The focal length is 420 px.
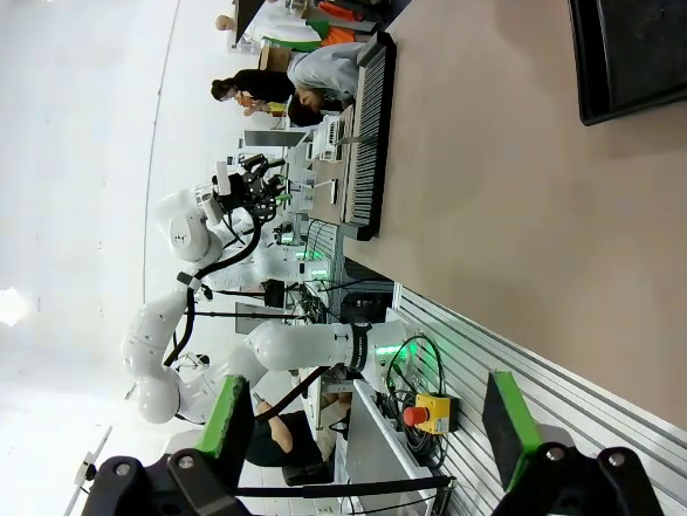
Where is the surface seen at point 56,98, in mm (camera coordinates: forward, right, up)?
(4258, -3703, 2055)

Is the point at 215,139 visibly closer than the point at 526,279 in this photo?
No

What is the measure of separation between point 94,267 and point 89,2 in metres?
3.547

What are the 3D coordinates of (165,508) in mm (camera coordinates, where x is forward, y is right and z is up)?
(99, -52, -72)

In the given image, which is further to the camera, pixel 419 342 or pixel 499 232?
pixel 419 342

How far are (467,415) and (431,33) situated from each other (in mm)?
733

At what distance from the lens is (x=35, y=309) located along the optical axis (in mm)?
4654

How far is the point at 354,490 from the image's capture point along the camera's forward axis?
2.174ft

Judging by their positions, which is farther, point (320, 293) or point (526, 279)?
point (320, 293)

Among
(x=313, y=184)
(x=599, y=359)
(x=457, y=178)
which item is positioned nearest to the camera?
(x=599, y=359)

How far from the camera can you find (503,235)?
46.0 cm

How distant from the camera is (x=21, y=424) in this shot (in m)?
3.166

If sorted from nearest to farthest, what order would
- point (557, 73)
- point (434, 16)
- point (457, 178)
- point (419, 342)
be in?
point (557, 73), point (457, 178), point (434, 16), point (419, 342)

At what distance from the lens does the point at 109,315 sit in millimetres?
4941

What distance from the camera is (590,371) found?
308 millimetres

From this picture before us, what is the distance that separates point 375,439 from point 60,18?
611.9 centimetres

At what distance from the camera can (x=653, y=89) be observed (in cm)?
23.5

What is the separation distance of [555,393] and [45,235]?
5853 millimetres

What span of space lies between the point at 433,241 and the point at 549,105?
30.6cm

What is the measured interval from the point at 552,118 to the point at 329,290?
1.822m

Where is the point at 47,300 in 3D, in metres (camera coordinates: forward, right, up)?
(4.686, -4.006, -0.549)

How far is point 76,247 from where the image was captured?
4.682 m

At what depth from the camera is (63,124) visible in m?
4.349
